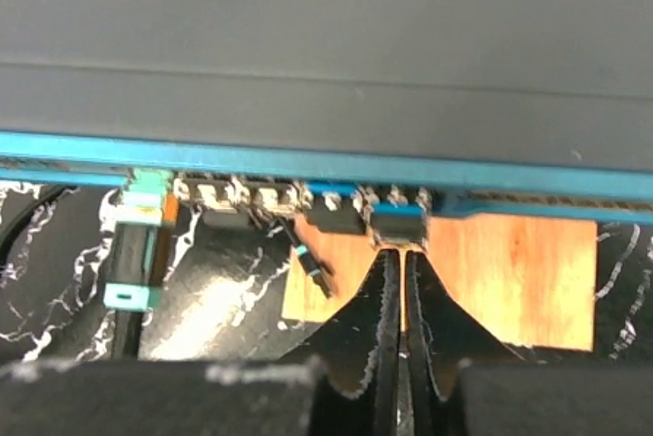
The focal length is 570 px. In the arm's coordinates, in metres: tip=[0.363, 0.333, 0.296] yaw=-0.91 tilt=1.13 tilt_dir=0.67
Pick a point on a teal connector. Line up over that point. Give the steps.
Teal connector: at (133, 259)
Going straight down, the gripper lands at: (402, 265)
Gap right in the image: about -0.065 m
Gap up in the image: about 0.000 m
Image right, in the arm's axes = (cos(yaw), sin(yaw)) = (cos(-0.91), sin(-0.91)) = (0.614, -0.790)
Image up, in the arm's axes = (-sin(yaw), cos(yaw)) = (0.790, 0.614)
Move = gap right * image right + gap up * image up = -0.065 * (0.614, -0.790) + 0.000 * (0.790, 0.614) = (-0.040, 0.051) m
Goal = tip + move = (0.363, 0.333) + (-0.040, 0.051) = (0.323, 0.384) m
Length of the move = sqrt((-0.040)^2 + 0.051^2) = 0.065 m
Lined up before the move (within 0.02 m)? 0.065 >= 0.02, so no
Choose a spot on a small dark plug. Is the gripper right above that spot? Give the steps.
Small dark plug: at (313, 269)
Going straight down, the gripper lands at: (402, 265)
Gap right in the image: about -0.068 m
Gap up in the image: about 0.031 m
Image right, in the arm's axes = (cos(yaw), sin(yaw)) = (cos(-0.91), sin(-0.91)) = (0.614, -0.790)
Image up, in the arm's axes = (-sin(yaw), cos(yaw)) = (0.790, 0.614)
Move = gap right * image right + gap up * image up = -0.068 * (0.614, -0.790) + 0.031 * (0.790, 0.614) = (-0.017, 0.073) m
Goal = tip + move = (0.363, 0.333) + (-0.017, 0.073) = (0.346, 0.406) m
Length of the move = sqrt((-0.017)^2 + 0.073^2) = 0.075 m
Lined up (within 0.02 m)? 0.075 >= 0.02, so no
